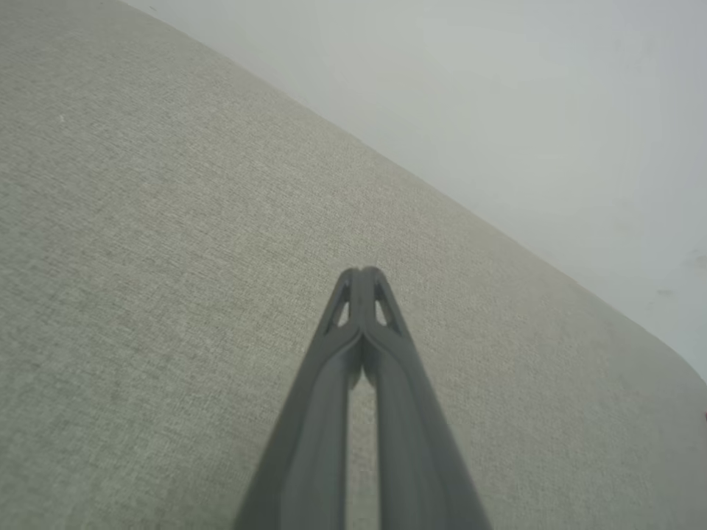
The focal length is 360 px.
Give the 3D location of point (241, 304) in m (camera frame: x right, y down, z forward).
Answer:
(-0.061, 0.021, 0.204)

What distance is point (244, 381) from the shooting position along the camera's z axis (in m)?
0.181

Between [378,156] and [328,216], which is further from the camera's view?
[378,156]

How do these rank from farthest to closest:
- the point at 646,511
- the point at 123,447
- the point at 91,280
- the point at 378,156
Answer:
the point at 378,156, the point at 646,511, the point at 91,280, the point at 123,447

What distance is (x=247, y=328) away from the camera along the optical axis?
19.8 cm

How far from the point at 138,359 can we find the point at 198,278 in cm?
5.1

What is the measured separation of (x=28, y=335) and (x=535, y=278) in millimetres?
438

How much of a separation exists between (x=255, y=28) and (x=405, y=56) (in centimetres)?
23.9

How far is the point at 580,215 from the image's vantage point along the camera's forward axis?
64.7 cm

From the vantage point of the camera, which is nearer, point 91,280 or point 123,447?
point 123,447

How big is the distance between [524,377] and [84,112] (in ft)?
1.220

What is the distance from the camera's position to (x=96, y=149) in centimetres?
22.2

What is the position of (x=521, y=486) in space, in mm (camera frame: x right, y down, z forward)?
(106, 141, 220)

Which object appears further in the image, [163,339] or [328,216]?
[328,216]

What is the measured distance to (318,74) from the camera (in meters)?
0.577

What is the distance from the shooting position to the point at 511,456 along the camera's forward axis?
0.230 meters

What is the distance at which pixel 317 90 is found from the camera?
23.31 inches

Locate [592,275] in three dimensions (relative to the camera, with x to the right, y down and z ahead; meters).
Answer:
(0.509, 0.023, 0.724)

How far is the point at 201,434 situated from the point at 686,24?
73.6 centimetres

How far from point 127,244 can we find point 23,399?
82 millimetres

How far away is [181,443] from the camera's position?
0.156 metres

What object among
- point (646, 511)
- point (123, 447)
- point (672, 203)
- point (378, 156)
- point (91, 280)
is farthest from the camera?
point (672, 203)

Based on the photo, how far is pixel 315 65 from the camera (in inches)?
22.39
